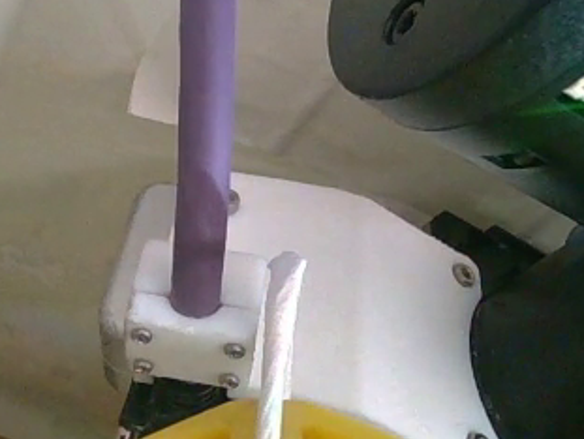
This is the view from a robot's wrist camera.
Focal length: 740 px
Query: At what distance from the camera does pixel (46, 286) appear in cm?
Result: Maybe 24.2 centimeters.
Query: Can you tell how far pixel (462, 17) is from the camera in cm?
Result: 7.4 centimeters.
Query: distance camera pixel (412, 162)
Give it in cm.
Result: The depth is 17.7 centimeters.
Query: Where along the depth axis is pixel (308, 419), counting from the camera in cm?
Result: Roughly 8.6 centimeters from the viewpoint.
Query: How far is pixel (179, 438) to pixel (308, 419) in cm?
Result: Just about 1.5 centimeters.
